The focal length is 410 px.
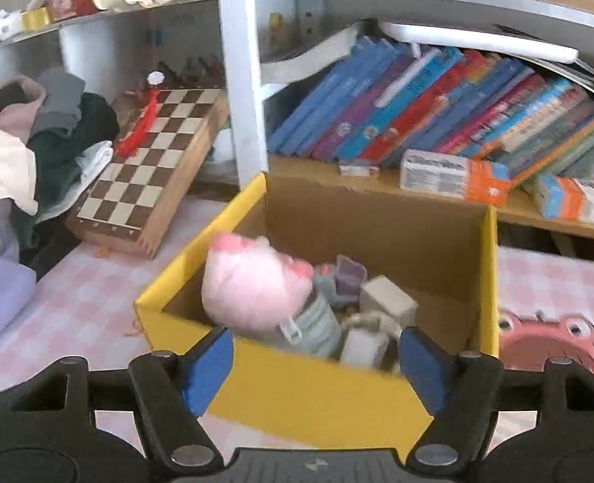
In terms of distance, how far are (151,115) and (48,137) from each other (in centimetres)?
17.1

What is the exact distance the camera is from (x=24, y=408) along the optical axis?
0.067m

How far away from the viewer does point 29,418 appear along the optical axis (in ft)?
0.193

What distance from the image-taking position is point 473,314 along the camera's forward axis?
0.342 meters

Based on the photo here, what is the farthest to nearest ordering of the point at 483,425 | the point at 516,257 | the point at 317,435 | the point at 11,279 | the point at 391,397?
the point at 516,257 > the point at 11,279 > the point at 317,435 > the point at 391,397 > the point at 483,425

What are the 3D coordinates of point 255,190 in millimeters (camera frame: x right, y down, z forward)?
(-42, -51, 415)

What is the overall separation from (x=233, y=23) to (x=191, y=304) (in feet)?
1.140

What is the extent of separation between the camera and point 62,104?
0.559m

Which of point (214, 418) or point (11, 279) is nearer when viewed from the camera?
point (214, 418)

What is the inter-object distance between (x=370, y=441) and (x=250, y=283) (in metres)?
0.140

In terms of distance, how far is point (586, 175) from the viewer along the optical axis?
1.580 feet

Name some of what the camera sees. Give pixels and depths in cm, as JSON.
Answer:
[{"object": "white block", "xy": [389, 300], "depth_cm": 37.4}, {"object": "white charger", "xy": [364, 344], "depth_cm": 31.4}, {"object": "small toy car", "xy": [342, 280], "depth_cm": 40.4}, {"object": "pink plush toy", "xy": [256, 283], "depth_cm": 29.4}]

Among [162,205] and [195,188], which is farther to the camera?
[195,188]

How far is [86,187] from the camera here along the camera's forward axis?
0.544m

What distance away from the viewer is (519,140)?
1.656 feet

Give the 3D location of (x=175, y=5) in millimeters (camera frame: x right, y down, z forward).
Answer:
(-270, -512, 774)

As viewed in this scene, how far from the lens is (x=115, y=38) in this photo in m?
0.754

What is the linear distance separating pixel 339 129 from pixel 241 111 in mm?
149
